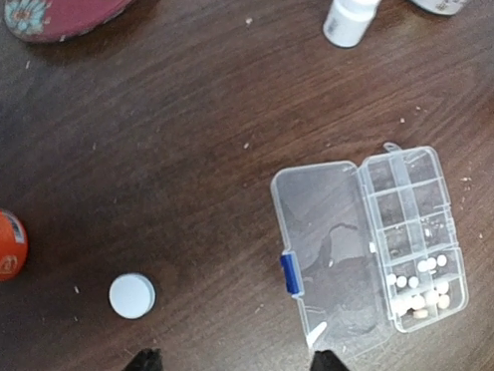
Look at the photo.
[request] Is the blue latch's center x pixel coordinate greater than the small white cap at (132, 295)'s?
[reply] yes
[request] If the camera turned away from the small white cap at (132, 295) by mistake, from which edge of the view would the small white cap at (132, 295) leave, right or left?
[reply] left
